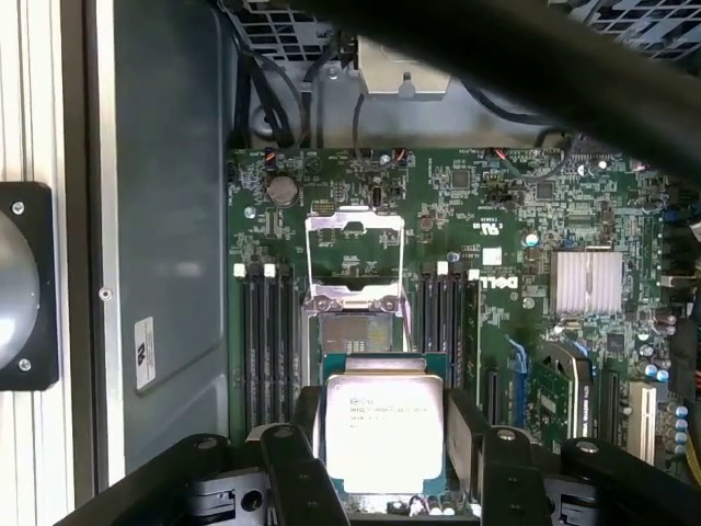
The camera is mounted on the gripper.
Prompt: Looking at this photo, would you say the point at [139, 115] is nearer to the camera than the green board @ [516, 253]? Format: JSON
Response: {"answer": true}

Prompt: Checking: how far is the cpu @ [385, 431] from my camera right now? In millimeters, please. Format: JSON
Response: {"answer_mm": 149}

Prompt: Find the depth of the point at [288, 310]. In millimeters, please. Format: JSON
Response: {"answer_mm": 302}

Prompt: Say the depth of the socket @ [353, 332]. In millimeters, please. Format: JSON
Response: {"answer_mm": 300}

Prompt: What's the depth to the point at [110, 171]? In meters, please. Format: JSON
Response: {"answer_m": 0.153}

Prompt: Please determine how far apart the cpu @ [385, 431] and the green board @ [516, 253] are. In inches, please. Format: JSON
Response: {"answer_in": 7.6}

